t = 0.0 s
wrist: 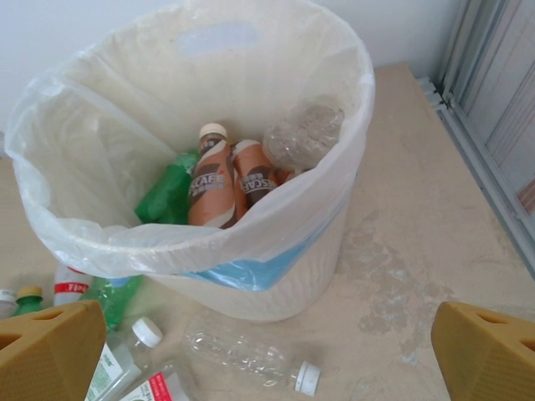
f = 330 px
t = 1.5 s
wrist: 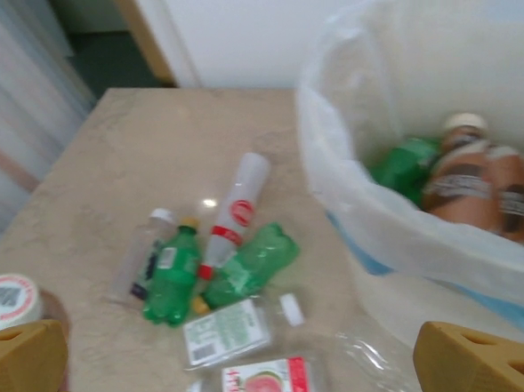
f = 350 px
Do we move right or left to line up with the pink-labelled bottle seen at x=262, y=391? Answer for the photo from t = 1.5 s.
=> Right
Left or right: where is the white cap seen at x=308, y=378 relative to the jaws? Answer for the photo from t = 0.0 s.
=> Right
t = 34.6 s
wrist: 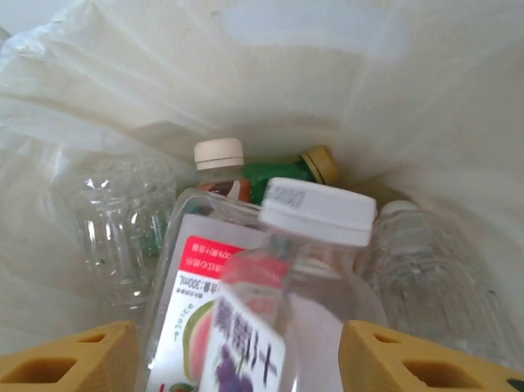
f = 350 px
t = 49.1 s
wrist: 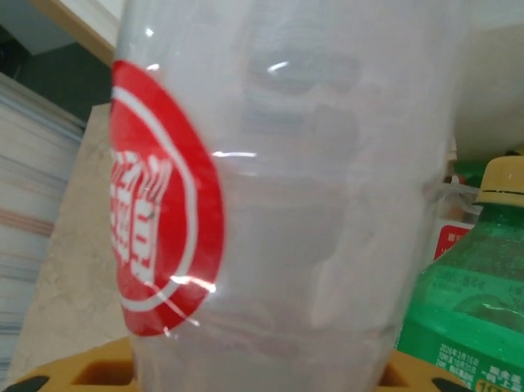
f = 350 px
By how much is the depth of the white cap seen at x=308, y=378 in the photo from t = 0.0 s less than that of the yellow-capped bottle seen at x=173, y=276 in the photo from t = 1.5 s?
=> 11.8 cm
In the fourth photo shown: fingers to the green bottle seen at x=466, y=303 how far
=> 7.2 cm
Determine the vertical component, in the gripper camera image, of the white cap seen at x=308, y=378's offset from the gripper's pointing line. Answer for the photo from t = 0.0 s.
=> Down by 26.1 cm
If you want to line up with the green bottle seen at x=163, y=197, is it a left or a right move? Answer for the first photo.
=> Left
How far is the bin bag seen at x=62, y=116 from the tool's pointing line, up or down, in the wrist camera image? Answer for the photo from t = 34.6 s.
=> Up by 3.6 cm
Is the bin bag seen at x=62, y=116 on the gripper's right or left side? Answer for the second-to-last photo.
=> Left
